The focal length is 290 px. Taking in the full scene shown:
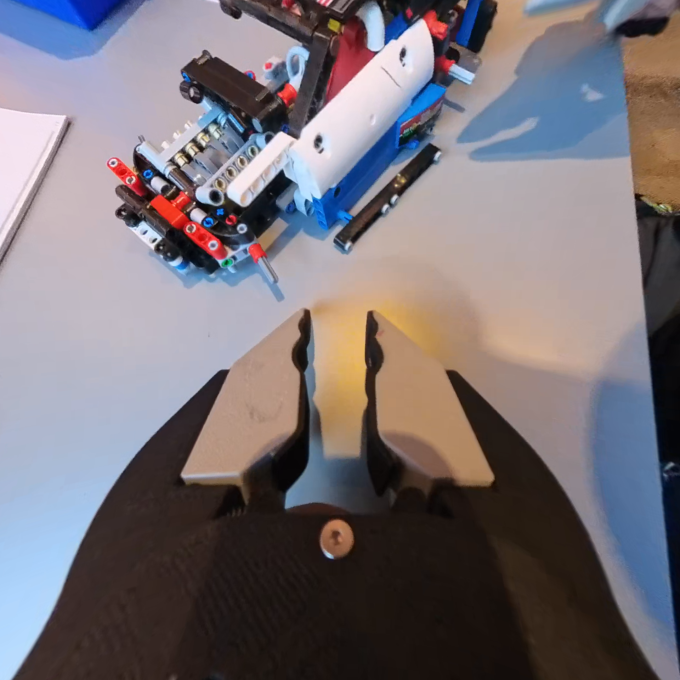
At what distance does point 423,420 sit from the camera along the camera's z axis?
0.076 metres

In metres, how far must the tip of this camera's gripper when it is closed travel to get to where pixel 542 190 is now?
0.141

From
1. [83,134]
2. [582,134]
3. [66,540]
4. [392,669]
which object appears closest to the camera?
[392,669]

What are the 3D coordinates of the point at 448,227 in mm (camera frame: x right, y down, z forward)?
(63, -65, 166)

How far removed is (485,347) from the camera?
14.8 cm

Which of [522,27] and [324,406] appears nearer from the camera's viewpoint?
[324,406]

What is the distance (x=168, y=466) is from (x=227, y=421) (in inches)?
0.64

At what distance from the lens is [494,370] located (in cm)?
14.5

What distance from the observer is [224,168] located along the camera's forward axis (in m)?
0.137

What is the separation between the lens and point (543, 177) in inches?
6.70

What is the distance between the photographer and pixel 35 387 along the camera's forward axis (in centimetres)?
15.4

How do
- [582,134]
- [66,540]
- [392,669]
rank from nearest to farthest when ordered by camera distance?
[392,669], [66,540], [582,134]

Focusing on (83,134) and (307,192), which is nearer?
(307,192)

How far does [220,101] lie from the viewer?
5.28 inches

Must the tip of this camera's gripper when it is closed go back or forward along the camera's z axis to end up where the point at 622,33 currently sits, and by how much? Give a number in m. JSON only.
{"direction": "forward", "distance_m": 0.039}

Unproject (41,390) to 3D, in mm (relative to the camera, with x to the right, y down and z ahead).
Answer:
(-161, 27, 154)

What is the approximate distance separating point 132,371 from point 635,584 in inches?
10.01

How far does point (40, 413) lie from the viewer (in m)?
0.151

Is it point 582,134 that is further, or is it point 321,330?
point 582,134

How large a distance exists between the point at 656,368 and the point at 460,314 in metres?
0.167

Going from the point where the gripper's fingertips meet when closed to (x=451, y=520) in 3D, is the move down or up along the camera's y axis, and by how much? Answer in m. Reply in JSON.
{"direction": "down", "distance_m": 0.048}

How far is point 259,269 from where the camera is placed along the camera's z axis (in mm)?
166

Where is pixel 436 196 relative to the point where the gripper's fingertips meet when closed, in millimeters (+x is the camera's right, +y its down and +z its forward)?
(58, -71, 19)

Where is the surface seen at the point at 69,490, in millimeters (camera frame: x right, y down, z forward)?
(-134, 74, 141)

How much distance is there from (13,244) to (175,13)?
0.211 metres

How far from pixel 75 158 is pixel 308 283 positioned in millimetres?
185

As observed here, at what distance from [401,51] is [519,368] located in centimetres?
16.7
